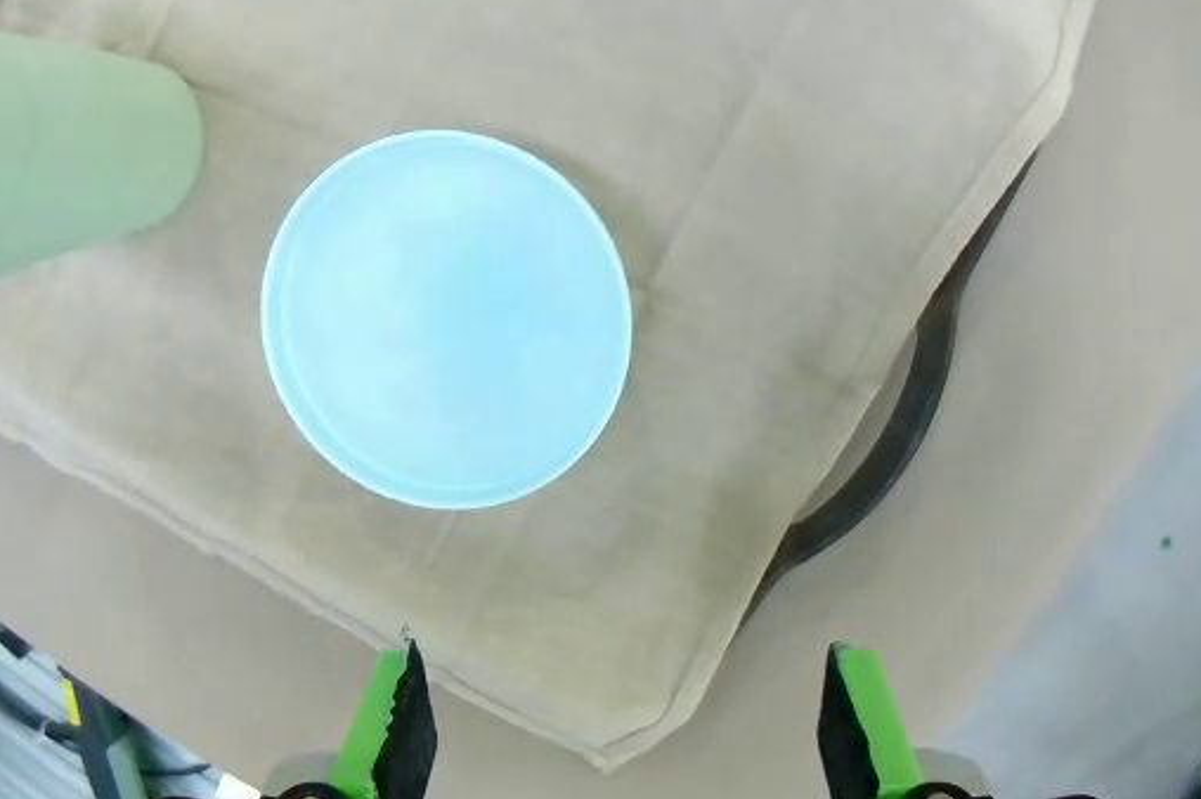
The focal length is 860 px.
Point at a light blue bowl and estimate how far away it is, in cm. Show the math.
Location: (448, 291)
Opposite edges: (445, 131), (445, 507)
Size in pixels = 507 − 131 = 376 px
Real size ≈ 11.3 cm
Depth = focal length × real size / size in pixels = 860 × 11.3 / 376 = 25.8 cm
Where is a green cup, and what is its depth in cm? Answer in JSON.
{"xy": [5, 152], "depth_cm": 16.8}
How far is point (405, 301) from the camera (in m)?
0.252
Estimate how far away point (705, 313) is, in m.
0.285
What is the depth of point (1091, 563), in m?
1.220
